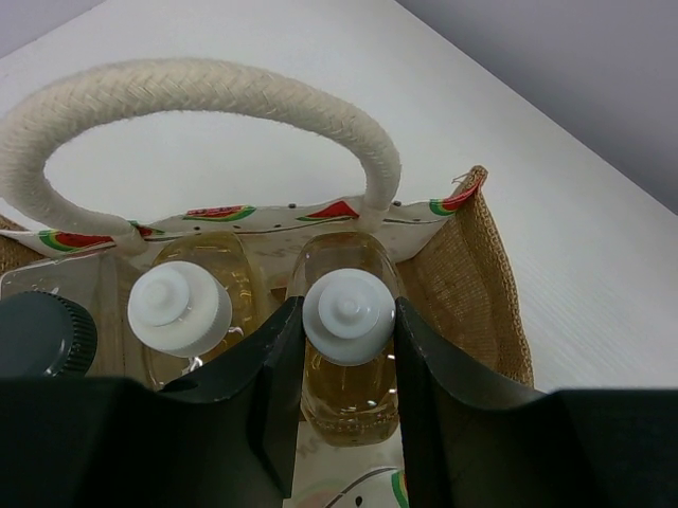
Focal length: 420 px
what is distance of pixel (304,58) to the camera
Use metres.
Looks like 0.40 m.
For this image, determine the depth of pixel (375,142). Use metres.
It's about 0.10 m away.
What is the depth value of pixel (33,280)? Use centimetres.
Its depth is about 16 cm.
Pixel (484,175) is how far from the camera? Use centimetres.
Pixel (484,175) sits about 18 cm away.
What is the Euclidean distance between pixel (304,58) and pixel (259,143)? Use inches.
Around 4 in, point to point.
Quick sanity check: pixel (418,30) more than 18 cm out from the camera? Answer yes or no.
yes
